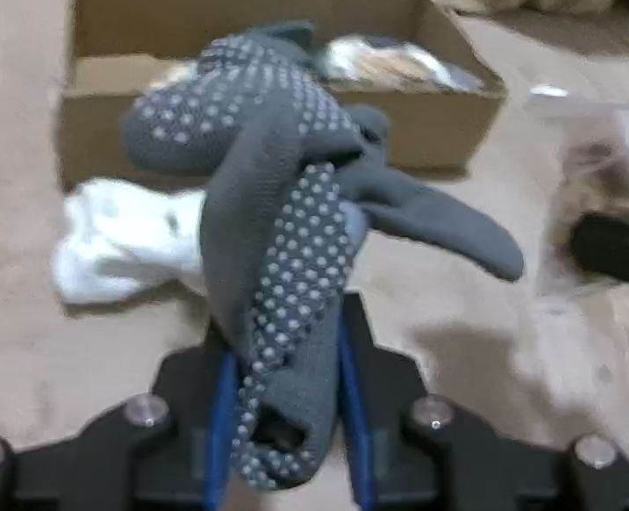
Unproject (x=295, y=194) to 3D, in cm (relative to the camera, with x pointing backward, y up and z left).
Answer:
(-11.4, 1.3, 0.4)

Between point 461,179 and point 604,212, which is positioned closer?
point 604,212

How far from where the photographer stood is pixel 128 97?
21.9 cm

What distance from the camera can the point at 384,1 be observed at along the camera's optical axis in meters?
0.353

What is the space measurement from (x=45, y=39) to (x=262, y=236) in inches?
12.54

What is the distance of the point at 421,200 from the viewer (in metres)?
0.133

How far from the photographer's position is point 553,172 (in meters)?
0.382

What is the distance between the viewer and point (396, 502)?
70 millimetres

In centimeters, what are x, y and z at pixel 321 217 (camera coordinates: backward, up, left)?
(-11.4, 0.8, -0.1)

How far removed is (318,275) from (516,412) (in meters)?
0.206

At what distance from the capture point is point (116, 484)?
65mm

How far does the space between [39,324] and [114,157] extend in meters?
0.089

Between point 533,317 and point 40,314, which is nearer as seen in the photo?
point 40,314

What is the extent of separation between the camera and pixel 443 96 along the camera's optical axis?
27.9 centimetres

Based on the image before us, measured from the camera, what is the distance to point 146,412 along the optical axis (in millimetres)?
79

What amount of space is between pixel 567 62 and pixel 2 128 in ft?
1.799

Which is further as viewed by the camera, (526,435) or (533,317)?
(533,317)

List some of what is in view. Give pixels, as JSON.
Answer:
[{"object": "grey dotted sock", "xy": [253, 171]}]
